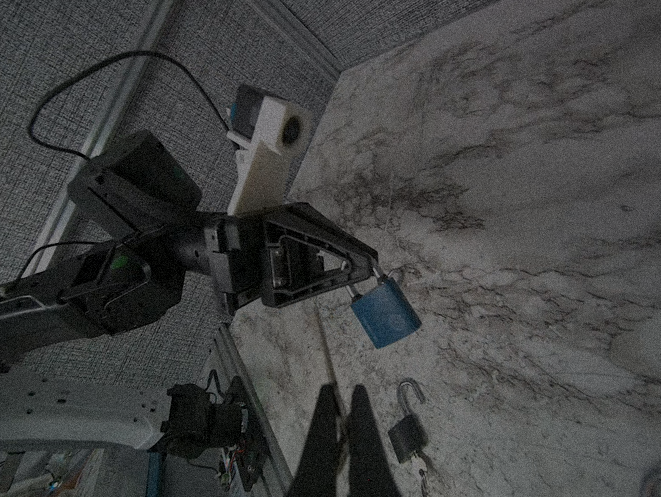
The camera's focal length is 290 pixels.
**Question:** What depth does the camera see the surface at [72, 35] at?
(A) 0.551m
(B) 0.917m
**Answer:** A

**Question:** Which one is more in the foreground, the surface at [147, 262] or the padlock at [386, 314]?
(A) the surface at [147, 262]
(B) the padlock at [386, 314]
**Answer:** B

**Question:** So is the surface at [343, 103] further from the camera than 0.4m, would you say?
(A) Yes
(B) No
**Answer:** A

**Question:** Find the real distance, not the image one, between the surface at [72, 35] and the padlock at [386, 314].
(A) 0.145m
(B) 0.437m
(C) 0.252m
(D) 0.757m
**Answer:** D

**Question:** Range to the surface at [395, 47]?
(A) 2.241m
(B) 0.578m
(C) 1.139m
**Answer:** B

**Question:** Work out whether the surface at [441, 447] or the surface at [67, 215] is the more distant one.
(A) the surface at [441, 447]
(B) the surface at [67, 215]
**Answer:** B

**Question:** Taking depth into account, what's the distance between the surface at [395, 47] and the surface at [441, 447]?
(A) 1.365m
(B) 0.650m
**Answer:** B

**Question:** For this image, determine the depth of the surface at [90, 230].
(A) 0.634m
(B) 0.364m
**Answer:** A

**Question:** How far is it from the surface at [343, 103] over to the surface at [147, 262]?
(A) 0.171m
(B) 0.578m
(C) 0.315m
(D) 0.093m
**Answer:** B

